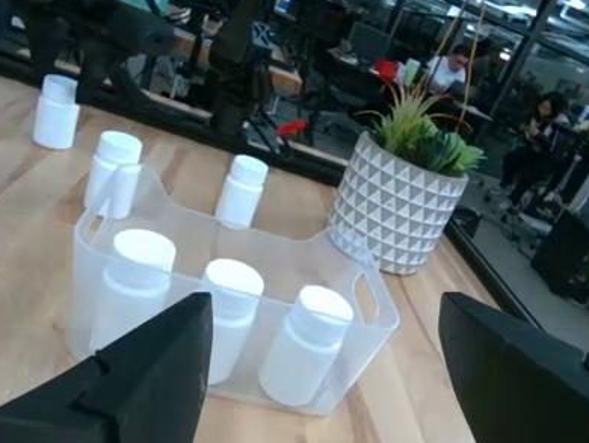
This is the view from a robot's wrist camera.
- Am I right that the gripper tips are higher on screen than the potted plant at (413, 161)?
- No
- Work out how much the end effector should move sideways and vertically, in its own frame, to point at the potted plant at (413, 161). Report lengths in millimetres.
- Right: 120 millimetres, down: 53 millimetres
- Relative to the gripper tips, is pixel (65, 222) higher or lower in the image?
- Higher
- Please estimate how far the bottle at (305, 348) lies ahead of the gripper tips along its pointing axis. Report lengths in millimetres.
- 152 millimetres
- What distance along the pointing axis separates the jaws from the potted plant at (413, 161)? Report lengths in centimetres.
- 42.4 centimetres
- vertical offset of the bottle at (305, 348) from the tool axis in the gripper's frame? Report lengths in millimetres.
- Down: 107 millimetres
